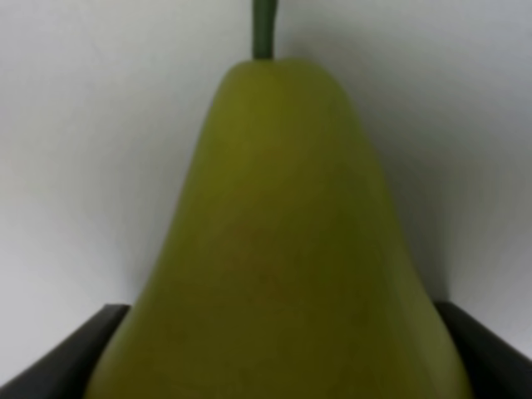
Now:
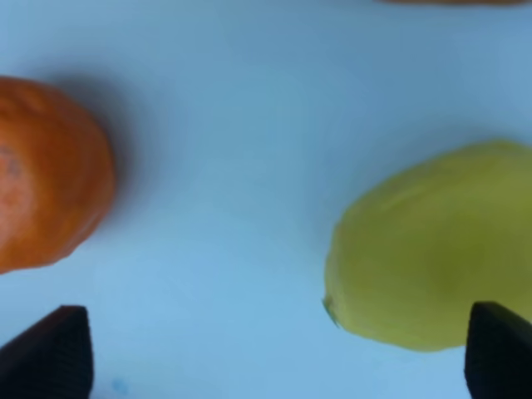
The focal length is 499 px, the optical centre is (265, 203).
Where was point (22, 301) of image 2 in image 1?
out of view
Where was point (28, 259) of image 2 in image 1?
out of view
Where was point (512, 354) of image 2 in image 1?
on the gripper
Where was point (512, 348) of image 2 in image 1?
on the gripper
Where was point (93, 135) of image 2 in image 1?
out of view
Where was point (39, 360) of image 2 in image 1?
on the gripper
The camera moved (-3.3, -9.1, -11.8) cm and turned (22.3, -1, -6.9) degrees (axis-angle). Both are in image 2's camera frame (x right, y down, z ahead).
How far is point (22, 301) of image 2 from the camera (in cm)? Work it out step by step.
In image 1: out of view, so can't triangulate
Depth ≈ 22.8 cm
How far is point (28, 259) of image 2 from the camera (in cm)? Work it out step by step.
In image 1: out of view, so can't triangulate
Depth ≈ 17.4 cm
